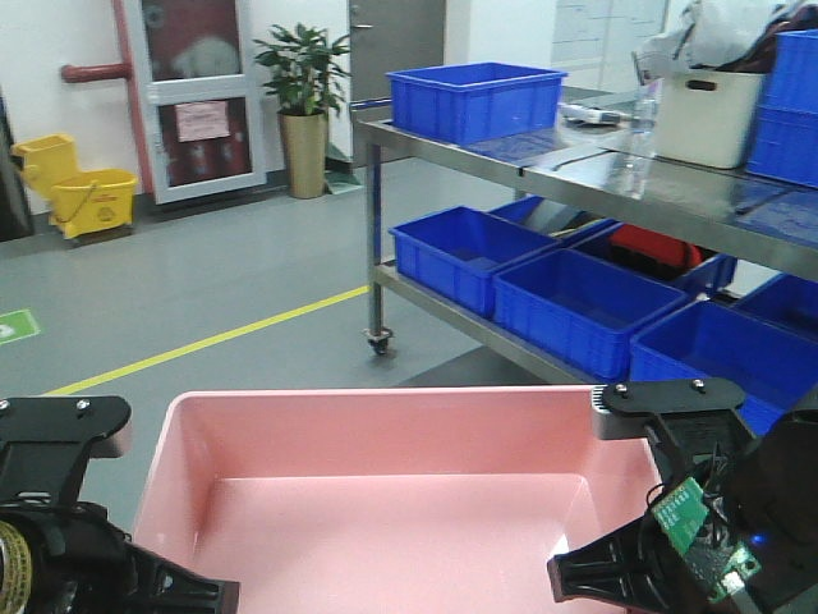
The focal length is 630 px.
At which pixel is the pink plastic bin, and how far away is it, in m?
(340, 500), 0.487 m
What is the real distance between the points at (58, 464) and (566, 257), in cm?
172.3
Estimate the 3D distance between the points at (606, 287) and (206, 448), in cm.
161.0
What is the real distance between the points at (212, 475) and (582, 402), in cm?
28.5
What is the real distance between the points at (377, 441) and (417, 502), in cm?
5.9
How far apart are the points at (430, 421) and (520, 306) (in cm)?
136.0
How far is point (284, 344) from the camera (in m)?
2.444
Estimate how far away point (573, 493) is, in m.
0.500
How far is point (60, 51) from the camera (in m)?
3.246
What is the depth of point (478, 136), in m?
1.796
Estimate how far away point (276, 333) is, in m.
2.491
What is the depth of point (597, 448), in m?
0.486
